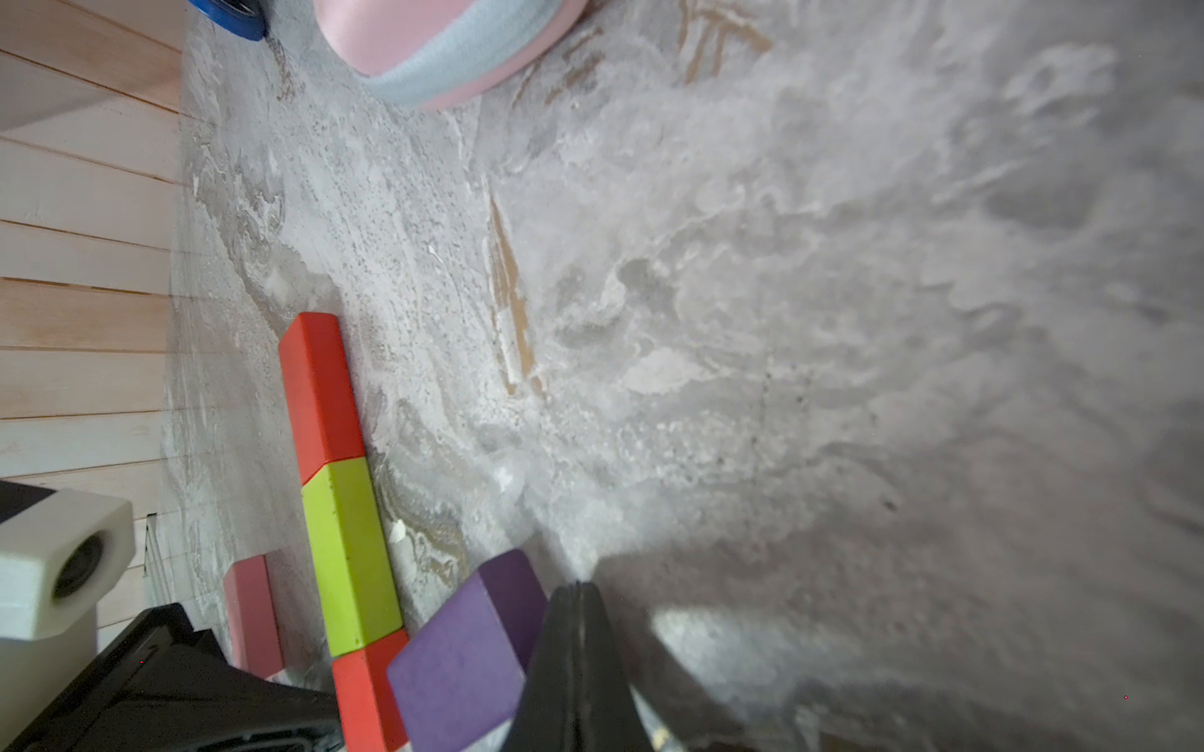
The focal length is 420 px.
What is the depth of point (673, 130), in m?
0.085
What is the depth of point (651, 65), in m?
0.087
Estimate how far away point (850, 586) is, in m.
0.067
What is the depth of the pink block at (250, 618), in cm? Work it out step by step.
True size ≈ 2.5 cm
Endpoints: (228, 622), (274, 614)
Size in pixels = √((274 − 228)² + (622 − 614)²) = 47 px
Distance = focal length × true size ÷ size in pixels = 420 × 2.5 ÷ 47 = 22.3 cm
